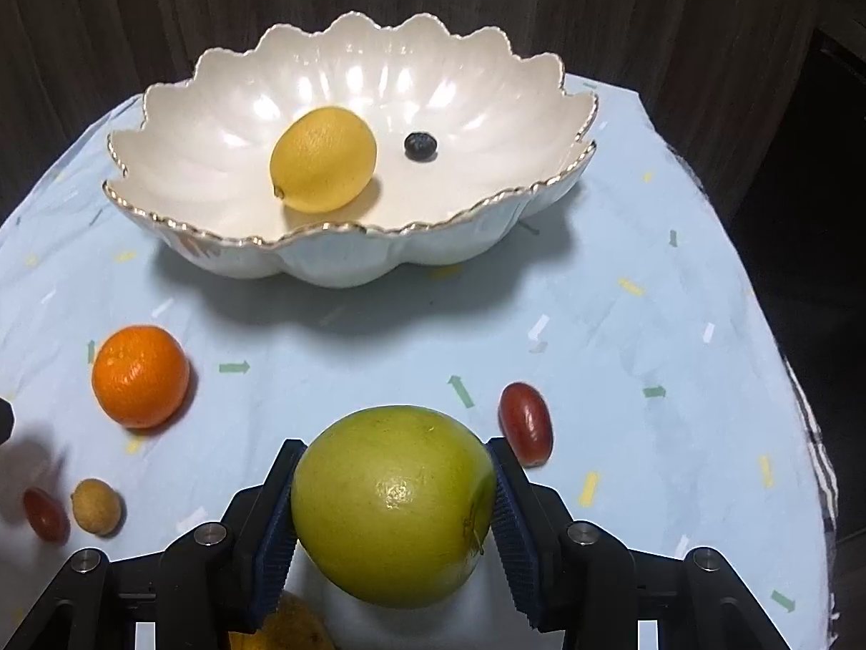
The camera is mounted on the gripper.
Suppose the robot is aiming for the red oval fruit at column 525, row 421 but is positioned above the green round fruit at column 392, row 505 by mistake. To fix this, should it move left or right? right
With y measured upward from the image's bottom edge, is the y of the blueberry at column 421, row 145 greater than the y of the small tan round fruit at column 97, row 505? yes
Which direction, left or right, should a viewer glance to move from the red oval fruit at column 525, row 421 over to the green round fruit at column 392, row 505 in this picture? left
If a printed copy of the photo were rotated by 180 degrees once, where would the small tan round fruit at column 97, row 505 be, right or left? right
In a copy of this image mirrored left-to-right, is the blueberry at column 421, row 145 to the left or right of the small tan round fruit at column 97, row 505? left
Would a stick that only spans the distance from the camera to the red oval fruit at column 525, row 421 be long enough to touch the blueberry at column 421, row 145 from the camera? no
